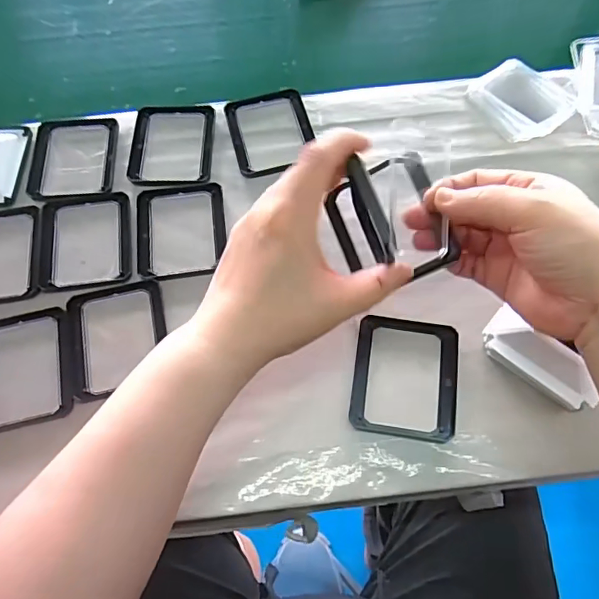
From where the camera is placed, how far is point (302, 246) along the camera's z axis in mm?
256

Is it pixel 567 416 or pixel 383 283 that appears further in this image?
pixel 567 416

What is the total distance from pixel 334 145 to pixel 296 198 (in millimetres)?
34

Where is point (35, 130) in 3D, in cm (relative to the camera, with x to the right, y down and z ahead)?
(-23.1, -14.8, 43.2)

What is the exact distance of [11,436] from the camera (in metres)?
0.331

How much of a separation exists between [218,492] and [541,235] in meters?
0.242

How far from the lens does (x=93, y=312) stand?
0.361 meters

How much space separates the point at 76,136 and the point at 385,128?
10.78 inches

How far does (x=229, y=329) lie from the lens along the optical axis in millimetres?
248

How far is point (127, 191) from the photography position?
40.5cm

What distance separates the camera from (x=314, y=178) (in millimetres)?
251

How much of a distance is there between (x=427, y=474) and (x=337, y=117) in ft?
0.999

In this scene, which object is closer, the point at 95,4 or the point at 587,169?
the point at 587,169

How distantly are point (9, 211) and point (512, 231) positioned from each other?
381 millimetres

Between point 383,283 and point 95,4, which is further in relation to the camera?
point 95,4

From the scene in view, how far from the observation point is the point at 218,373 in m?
0.246

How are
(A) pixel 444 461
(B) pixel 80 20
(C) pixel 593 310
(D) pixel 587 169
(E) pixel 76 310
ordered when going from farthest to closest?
(B) pixel 80 20, (D) pixel 587 169, (E) pixel 76 310, (A) pixel 444 461, (C) pixel 593 310

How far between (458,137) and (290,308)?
0.848 ft

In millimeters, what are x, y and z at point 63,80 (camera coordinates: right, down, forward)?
(-232, -216, 485)

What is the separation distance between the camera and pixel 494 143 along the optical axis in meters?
0.418

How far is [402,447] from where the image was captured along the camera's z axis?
323 mm

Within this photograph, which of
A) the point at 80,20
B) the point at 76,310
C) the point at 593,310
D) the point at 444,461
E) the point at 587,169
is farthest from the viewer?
the point at 80,20

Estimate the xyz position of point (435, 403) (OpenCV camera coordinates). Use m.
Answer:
(0.092, 0.070, 0.333)
